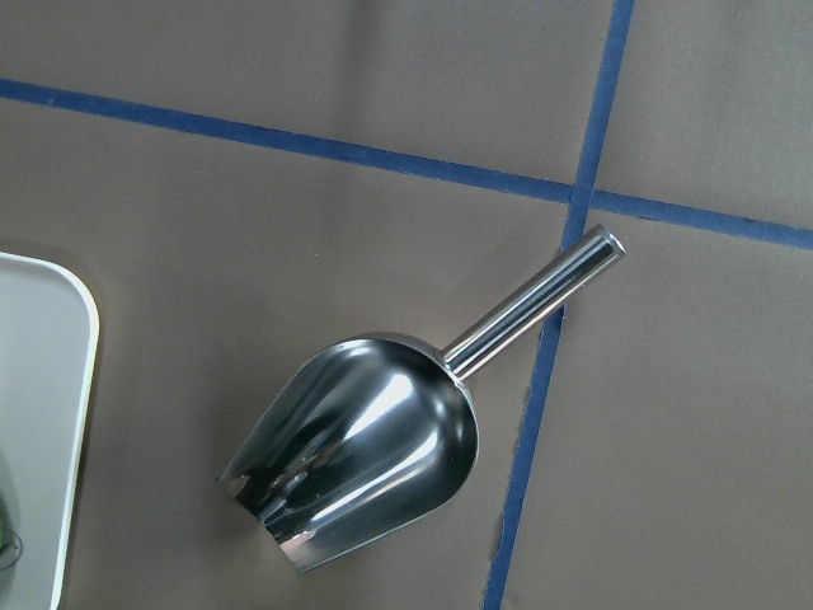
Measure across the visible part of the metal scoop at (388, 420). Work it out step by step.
Physical size ≈ 23.1 cm
Edge pixels: (268, 530), (601, 227)
Size in the image = √((601 − 268)² + (530 − 227)²) = 450 px
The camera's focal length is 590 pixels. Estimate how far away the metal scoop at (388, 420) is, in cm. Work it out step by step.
Distance = focal length × physical size / size in the image = 590 × 23.1 / 450 = 30.3 cm
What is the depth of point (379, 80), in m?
0.31
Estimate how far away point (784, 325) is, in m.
0.31
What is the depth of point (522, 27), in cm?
30.2
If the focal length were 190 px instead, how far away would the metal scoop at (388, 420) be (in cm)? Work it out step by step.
Distance = focal length × physical size / size in the image = 190 × 23.1 / 450 = 9.8 cm
